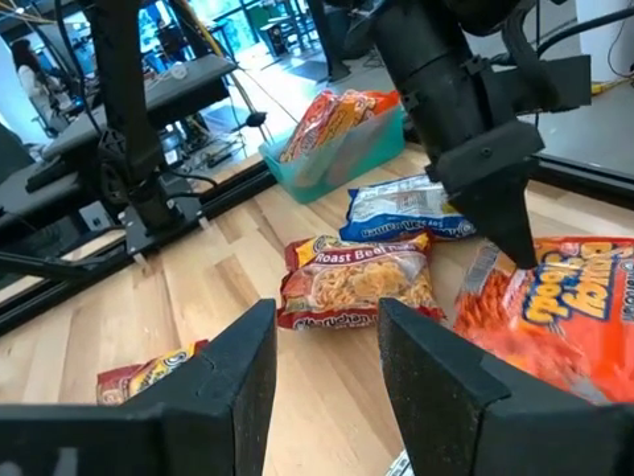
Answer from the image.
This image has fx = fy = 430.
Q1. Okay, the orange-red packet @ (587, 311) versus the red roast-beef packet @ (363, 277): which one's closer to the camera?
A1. The orange-red packet

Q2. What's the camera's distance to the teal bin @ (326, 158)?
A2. About 558 mm

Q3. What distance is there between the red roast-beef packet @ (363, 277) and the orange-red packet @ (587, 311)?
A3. About 146 mm

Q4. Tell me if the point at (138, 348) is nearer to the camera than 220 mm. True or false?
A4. False

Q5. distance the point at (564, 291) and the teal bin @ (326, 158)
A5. About 346 mm

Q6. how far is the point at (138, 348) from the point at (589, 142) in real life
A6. About 2098 mm

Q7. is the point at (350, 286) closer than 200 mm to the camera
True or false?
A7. False

